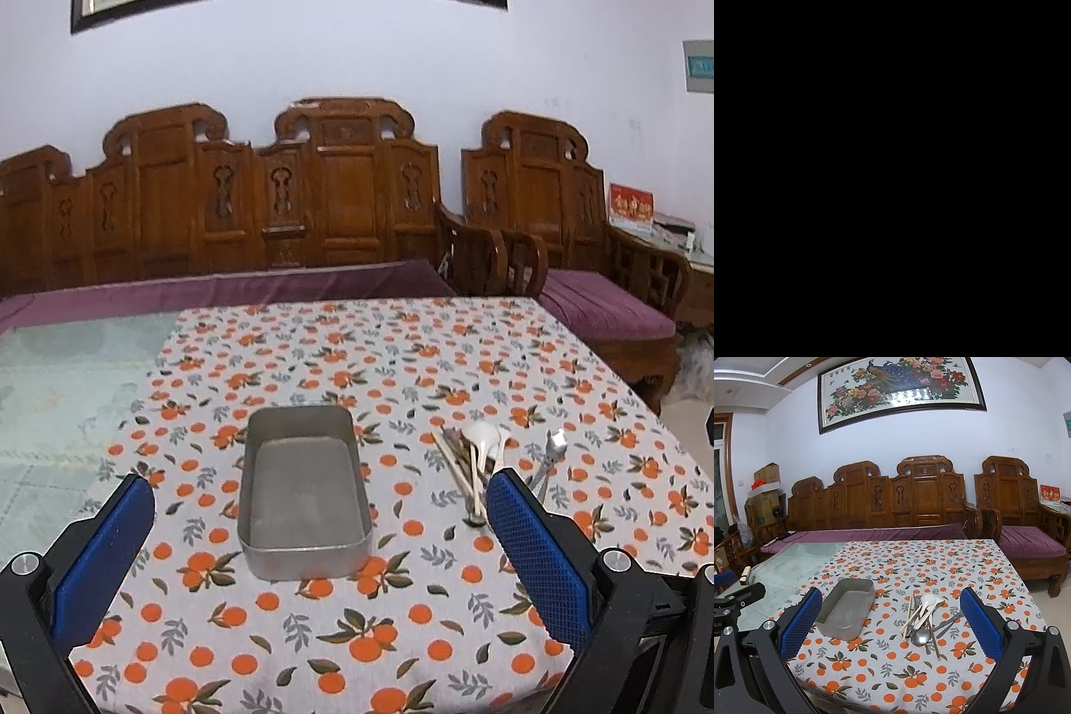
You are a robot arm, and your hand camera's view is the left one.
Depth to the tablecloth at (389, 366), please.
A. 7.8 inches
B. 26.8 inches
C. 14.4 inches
B
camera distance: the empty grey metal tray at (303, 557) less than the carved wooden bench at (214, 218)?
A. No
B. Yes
B
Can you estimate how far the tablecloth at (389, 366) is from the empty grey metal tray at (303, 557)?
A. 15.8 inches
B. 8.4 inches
A
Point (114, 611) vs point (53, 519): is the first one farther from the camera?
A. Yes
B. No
B
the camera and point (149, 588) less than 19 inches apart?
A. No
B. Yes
B
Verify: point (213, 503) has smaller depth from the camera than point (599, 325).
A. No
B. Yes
B
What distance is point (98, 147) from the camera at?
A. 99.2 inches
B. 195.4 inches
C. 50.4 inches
C
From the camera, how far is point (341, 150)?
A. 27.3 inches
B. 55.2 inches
B
